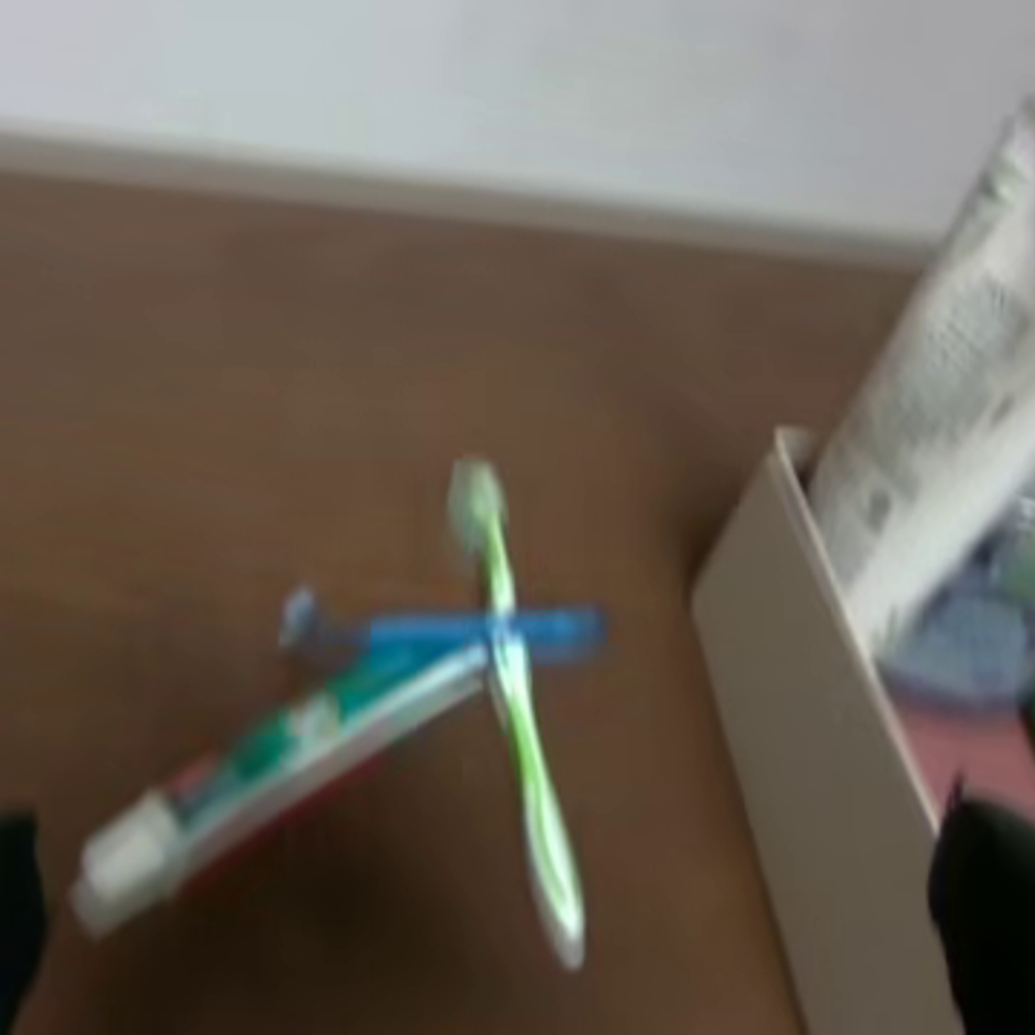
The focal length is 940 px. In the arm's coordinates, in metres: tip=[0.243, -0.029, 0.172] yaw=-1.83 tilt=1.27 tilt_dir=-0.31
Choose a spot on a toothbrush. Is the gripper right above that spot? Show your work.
Toothbrush: pixel (478, 507)
Going straight down, the gripper lands: below the image
Offset right in the image ~ 0.034 m
Offset up in the image ~ 0.234 m
Image right, in the arm's axes = (cos(yaw), sin(yaw)) = (cos(-1.83), sin(-1.83)) = (-0.256, -0.967)
Image up, in the arm's axes = (-sin(yaw), cos(yaw)) = (0.967, -0.256)
Move = offset right * image right + offset up * image up = 0.034 * (-0.256, -0.967) + 0.234 * (0.967, -0.256) = (0.218, -0.093) m
Goal = tip + move = (0.243, -0.029) + (0.218, -0.093) = (0.461, -0.122) m
Length of the move = sqrt(0.218**2 + (-0.093)**2) = 0.237 m
Lined up (within 0.02 m)? 0.237 >= 0.02, so no
